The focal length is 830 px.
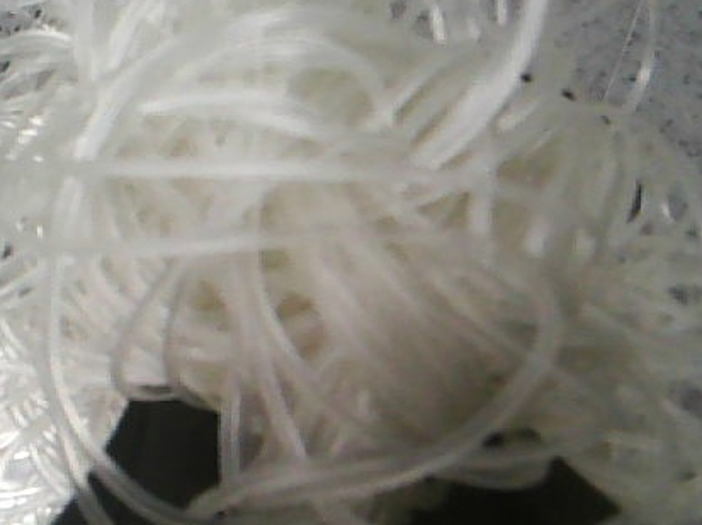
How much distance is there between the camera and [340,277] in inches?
3.75

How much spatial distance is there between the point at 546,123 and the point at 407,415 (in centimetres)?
4.4

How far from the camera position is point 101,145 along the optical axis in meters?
0.102

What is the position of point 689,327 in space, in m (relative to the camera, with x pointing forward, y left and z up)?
(0.208, -0.080, -0.015)

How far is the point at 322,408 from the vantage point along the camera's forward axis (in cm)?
9.2

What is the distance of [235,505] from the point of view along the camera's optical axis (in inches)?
3.35

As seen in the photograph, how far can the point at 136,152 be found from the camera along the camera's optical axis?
0.335 ft

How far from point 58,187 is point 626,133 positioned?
162 millimetres

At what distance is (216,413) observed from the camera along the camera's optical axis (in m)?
0.094

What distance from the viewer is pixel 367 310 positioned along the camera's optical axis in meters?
0.095

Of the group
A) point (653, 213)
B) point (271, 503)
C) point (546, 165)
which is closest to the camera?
point (271, 503)

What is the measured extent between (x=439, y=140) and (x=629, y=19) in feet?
0.530

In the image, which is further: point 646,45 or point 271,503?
point 646,45

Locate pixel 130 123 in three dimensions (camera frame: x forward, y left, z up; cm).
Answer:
(10.2, 2.7, 1.7)

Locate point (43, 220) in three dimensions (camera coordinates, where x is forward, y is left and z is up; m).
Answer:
(0.107, 0.040, 0.005)

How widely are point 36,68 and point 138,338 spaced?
0.333 ft

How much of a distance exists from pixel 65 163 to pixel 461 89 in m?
0.050

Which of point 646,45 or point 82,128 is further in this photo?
point 646,45

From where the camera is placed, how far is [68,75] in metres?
0.130

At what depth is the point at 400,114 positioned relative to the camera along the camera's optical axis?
0.103 meters

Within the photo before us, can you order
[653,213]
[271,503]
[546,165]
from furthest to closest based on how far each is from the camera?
[653,213] > [546,165] > [271,503]

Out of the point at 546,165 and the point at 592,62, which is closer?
the point at 546,165

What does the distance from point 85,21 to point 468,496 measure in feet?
0.258
